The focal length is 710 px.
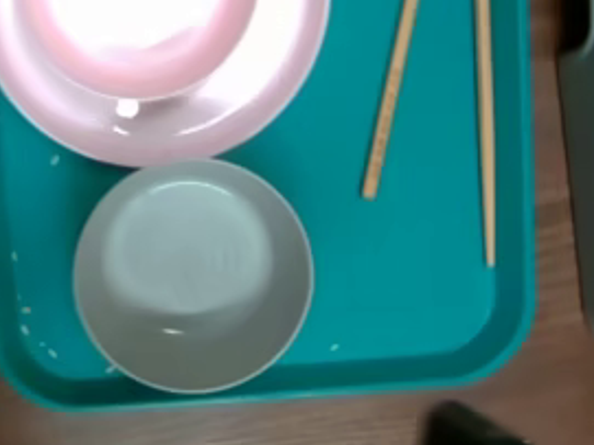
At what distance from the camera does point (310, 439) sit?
43.6cm

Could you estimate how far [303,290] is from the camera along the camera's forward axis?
1.221 feet

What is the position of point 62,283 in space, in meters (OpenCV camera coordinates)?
(-0.131, 0.035, 0.387)

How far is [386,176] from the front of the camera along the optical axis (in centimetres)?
41.6

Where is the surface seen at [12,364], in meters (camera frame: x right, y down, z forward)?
(-0.157, 0.080, 0.377)

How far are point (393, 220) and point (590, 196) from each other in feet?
0.35

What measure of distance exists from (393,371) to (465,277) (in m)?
0.07

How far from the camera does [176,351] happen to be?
0.39m

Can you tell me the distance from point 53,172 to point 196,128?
83mm

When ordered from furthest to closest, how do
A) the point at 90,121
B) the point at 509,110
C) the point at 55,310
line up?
the point at 509,110
the point at 55,310
the point at 90,121

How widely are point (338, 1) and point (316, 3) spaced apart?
0.03m

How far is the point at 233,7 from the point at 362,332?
0.652ft

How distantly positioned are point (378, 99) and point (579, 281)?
0.524ft

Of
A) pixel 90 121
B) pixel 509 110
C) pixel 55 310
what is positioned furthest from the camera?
pixel 509 110

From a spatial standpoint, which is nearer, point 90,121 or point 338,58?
point 90,121

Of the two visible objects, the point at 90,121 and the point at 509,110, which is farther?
the point at 509,110

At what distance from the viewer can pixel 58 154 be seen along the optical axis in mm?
376

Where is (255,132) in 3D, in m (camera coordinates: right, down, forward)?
(-0.022, -0.047, 0.377)

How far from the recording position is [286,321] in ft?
1.24

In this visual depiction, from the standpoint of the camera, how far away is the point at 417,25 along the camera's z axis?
0.41m

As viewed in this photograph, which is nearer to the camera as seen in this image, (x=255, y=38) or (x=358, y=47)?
(x=255, y=38)

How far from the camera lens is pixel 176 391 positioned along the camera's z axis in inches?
15.70

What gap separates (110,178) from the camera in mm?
383
